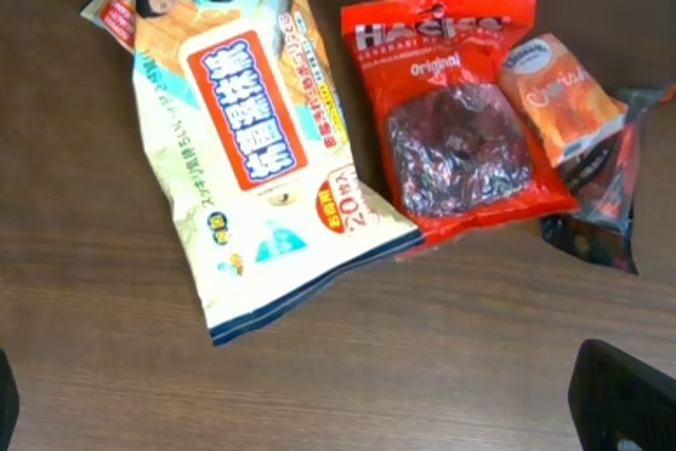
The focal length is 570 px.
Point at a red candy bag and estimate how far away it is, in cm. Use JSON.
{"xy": [432, 37], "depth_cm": 33.5}
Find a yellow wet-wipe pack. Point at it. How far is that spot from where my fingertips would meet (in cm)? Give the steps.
Where the fingertips would meet: pixel (291, 375), depth ≈ 9.5 cm
Yellow wet-wipe pack: pixel (283, 220), depth ≈ 32.9 cm
Ahead = object depth - fingertip depth = 32.9 - 9.5 = 23.4 cm
Right of the fingertips ≈ -0.7 cm
Down from the fingertips ≈ -0.7 cm
Total distance = √(ahead² + right² + down²) = √(23.4² + (-0.7)² + (-0.7)²) = 23.4 cm
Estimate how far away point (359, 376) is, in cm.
35.3
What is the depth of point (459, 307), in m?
0.362
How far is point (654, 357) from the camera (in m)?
0.373
